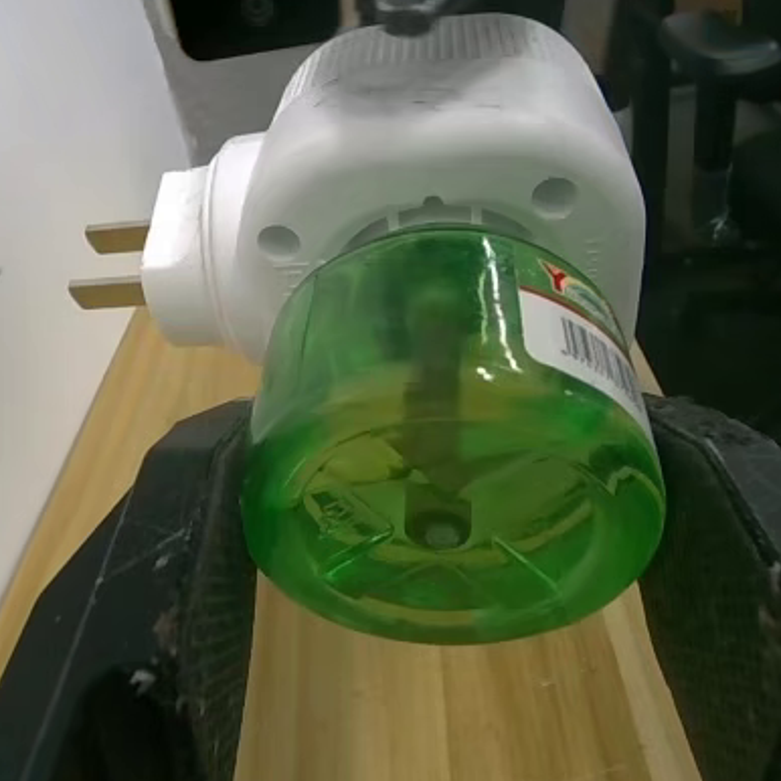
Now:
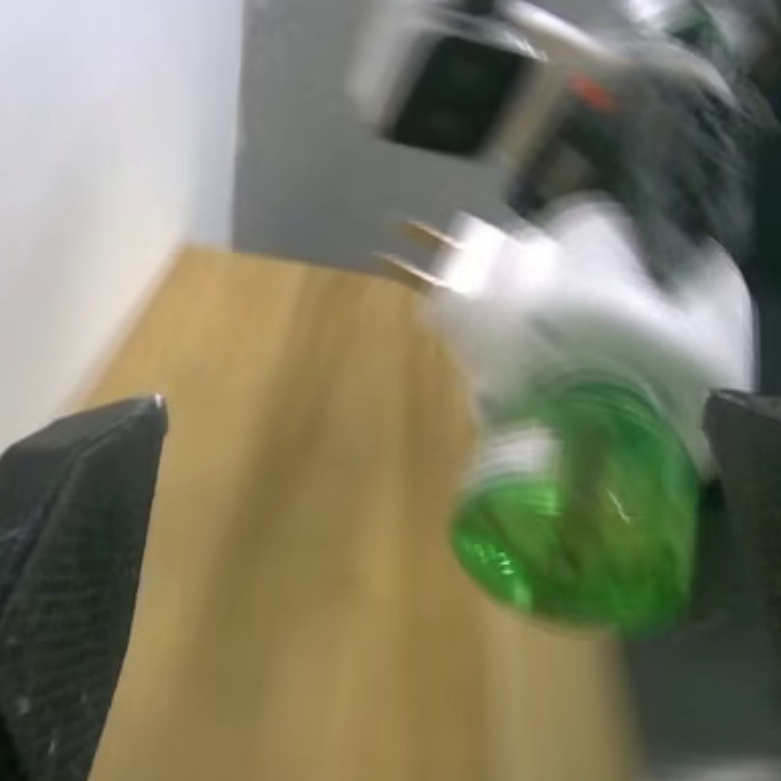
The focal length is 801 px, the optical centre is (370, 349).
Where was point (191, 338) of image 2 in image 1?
[194, 367]
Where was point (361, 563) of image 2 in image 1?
hidden
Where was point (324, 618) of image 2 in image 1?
hidden
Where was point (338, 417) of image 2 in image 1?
hidden
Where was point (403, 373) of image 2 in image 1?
hidden
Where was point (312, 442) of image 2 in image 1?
hidden
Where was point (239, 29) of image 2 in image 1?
[152, 33]
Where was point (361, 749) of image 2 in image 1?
out of view
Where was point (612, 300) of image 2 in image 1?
moved
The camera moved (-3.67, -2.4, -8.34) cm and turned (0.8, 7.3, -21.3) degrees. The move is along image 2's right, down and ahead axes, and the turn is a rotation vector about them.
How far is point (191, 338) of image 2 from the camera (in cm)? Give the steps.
Match in image 1: (194, 367)
Lens distortion: small
Without the rotation = (194, 367) rotated by (-0.8, -7.3, 21.3) degrees = (89, 292)
Shift in x = 89 − 191 = -102 px
Pixels from centre = 89 − 370 = -281 px
Depth = (focal length × move right − pixels from centre × move ahead) ÷ shift = (801 × (-3.67) − (-281) × (-8.34)) ÷ (-102) = (-2939.67 − 2343.54) ÷ (-102) = -5283.21 ÷ (-102) = 51.8 cm
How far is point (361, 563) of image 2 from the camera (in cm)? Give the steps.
Match in image 1: hidden, so can't triangulate
Estimated depth ≈ 38.8 cm
